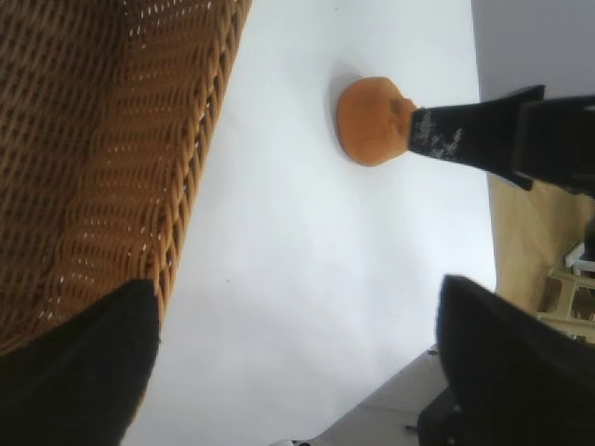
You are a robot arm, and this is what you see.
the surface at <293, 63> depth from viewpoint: 427 millimeters.
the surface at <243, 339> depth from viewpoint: 393 millimeters.
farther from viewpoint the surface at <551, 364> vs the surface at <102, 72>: The surface at <102, 72>.
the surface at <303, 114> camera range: 438 millimeters.
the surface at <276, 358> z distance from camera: 419 millimeters.
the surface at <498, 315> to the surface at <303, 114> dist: 361 millimeters.
